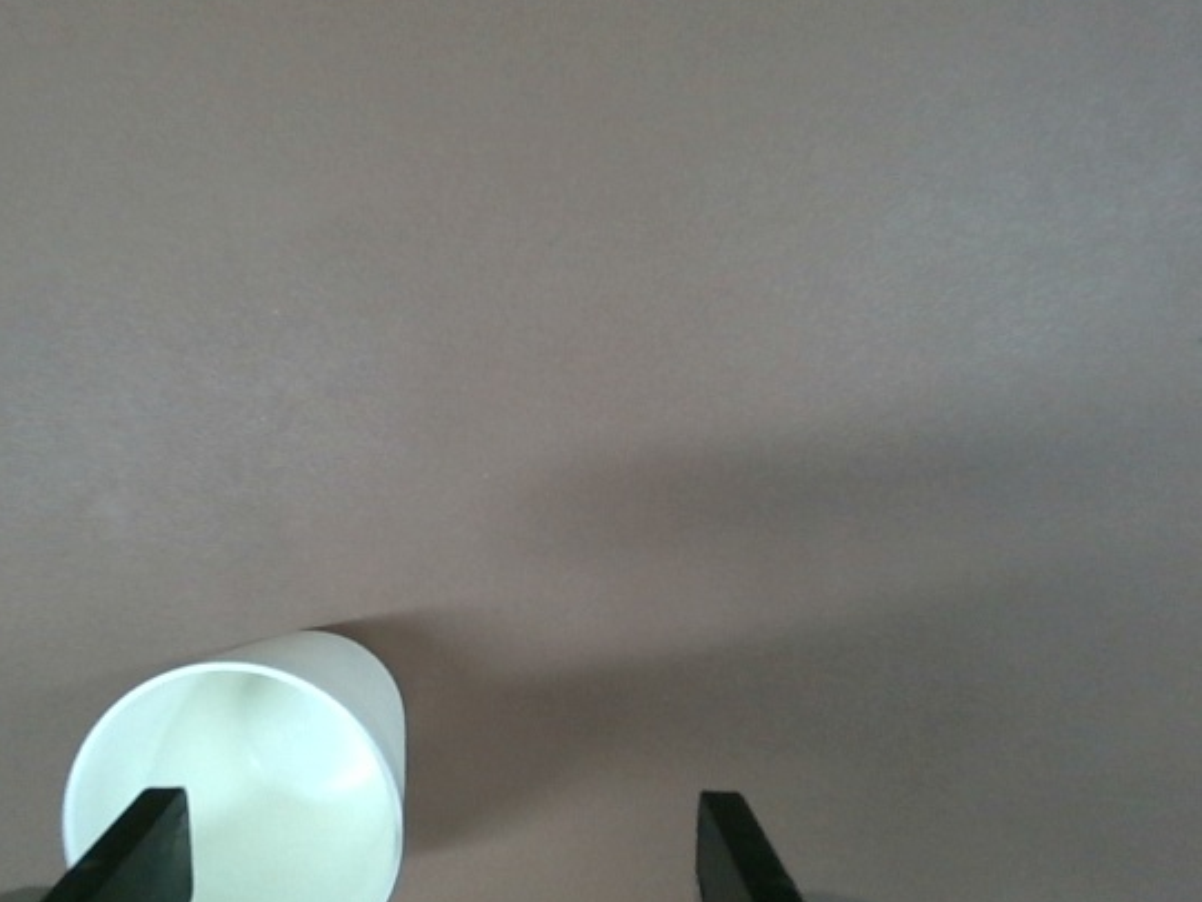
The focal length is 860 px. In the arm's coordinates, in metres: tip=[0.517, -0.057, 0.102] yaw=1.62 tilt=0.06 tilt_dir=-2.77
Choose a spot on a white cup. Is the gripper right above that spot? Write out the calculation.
White cup: at (281, 736)
Spot straight below the gripper: (472, 697)
Error right in the image: about -0.061 m
Error up in the image: about -0.011 m
Image right, in the arm's axes = (cos(yaw), sin(yaw)) = (cos(1.62), sin(1.62)) = (-0.049, 0.999)
Image up, in the arm's axes = (-sin(yaw), cos(yaw)) = (-0.999, -0.049)
Move = error right * image right + error up * image up = -0.061 * (-0.049, 0.999) + (-0.011) * (-0.999, -0.049) = (0.014, -0.060) m
New position = tip + move = (0.517, -0.057) + (0.014, -0.060) = (0.531, -0.117) m
Distance to move = sqrt(0.014^2 + (-0.060)^2) = 0.062 m
Lined up (within 0.02 m)? 0.062 >= 0.02, so no
